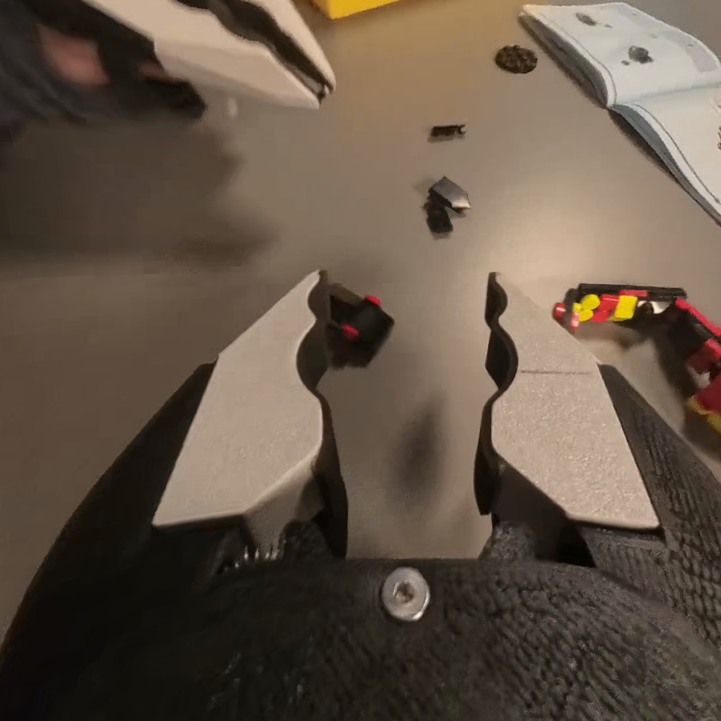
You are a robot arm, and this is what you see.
the point at <556, 101> distance to camera ... 25.0 centimetres
spatial distance the point at <98, 178> to the point at <132, 133> ... 4.0 centimetres
camera-to-point at <336, 545> distance ... 15.3 centimetres
